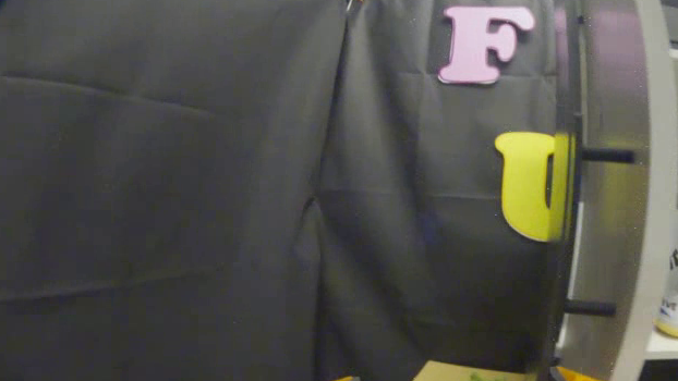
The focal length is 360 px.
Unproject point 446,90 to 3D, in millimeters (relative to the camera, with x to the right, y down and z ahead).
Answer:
(318, -358, 1008)

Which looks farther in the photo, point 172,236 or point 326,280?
point 326,280

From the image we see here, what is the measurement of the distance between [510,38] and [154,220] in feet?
3.737

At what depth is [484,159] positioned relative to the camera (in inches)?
36.93

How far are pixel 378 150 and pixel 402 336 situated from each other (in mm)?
710

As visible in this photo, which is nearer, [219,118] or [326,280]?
[219,118]

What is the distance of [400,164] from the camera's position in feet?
3.510

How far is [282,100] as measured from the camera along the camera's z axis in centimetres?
101.3

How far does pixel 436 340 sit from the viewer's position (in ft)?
3.311

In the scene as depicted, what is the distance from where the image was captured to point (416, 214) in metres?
1.040

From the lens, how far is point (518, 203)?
85.9cm

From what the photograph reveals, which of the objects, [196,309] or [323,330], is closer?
[196,309]

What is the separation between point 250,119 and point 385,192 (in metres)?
0.480

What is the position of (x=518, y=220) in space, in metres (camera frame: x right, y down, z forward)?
(0.487, 0.093, 0.859)

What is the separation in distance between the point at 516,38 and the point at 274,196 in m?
0.925

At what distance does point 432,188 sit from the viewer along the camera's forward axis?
3.333 feet

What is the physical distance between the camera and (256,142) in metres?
0.942

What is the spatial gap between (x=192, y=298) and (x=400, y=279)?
2.101 feet

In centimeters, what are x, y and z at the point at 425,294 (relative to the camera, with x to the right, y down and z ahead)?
(25.9, 37.3, 102.3)

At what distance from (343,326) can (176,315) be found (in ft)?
2.120

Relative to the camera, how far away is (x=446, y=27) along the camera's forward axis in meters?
1.022
